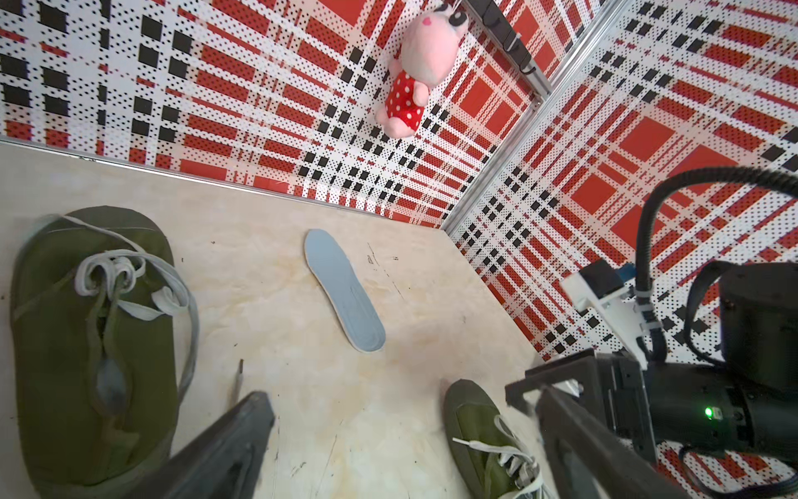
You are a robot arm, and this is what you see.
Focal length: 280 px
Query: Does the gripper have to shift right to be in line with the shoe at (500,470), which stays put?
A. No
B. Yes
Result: B
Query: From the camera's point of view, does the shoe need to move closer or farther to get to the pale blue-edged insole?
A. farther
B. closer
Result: A
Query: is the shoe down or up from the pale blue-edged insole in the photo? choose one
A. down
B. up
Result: A
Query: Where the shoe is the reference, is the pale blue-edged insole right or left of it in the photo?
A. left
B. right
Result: A
